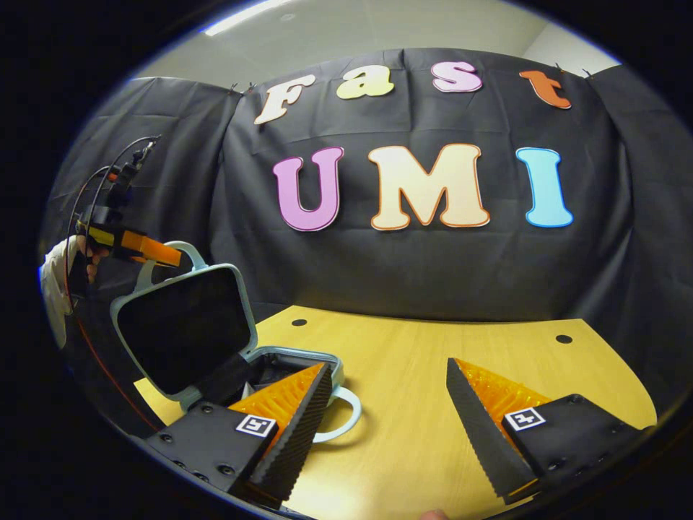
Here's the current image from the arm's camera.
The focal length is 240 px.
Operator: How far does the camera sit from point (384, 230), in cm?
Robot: 71.1 centimetres
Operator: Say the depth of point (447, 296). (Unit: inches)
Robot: 26.6 inches
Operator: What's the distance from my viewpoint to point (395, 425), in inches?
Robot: 11.4 inches
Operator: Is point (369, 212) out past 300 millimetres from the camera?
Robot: yes
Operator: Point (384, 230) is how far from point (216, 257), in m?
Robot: 0.786 metres
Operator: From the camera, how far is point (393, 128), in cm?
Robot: 65.6 centimetres
